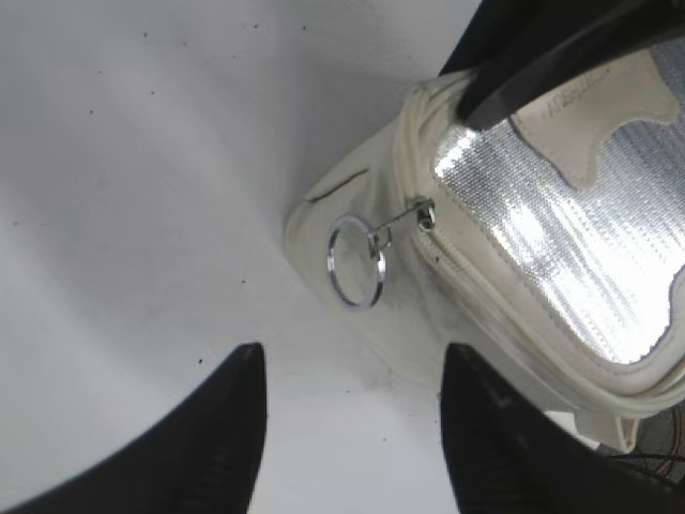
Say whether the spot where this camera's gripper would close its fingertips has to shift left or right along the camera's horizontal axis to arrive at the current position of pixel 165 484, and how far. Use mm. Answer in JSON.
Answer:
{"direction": "left", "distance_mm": 25}

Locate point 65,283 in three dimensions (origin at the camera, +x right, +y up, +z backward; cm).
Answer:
(-12.6, -2.0, -24.2)

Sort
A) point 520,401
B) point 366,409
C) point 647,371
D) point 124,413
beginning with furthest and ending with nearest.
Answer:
point 366,409
point 124,413
point 647,371
point 520,401

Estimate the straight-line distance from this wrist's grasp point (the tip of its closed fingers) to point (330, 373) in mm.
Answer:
167

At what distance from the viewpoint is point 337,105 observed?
0.311m

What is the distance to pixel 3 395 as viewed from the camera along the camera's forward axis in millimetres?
226

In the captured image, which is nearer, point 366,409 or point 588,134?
point 588,134

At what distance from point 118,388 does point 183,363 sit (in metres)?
0.030

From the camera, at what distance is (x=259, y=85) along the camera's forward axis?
0.294 metres

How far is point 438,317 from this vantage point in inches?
7.06

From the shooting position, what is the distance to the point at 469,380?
9.8 cm

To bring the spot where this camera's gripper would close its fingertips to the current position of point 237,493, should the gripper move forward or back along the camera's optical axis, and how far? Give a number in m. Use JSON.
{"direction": "back", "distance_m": 0.025}

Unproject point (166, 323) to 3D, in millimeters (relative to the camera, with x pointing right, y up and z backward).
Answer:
(-85, -41, -255)

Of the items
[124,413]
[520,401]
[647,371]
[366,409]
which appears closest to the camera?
[520,401]

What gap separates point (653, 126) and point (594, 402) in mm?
107

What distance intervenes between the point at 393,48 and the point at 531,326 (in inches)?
8.82

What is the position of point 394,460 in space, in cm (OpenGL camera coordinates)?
(2.8, -12.0, -28.8)

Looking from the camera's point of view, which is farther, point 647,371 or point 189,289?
point 189,289

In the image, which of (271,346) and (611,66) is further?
(271,346)

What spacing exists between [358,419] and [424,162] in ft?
0.568

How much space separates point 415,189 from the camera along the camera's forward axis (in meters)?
0.159

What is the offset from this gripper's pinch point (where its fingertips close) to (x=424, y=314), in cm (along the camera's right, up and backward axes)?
(2.7, 0.5, -6.5)

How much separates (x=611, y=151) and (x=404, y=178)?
3.49 inches

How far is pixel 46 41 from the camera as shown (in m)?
0.255

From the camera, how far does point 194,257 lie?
26.5 centimetres

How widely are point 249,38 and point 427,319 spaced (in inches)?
7.75

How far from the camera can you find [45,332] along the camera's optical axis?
23.6 cm
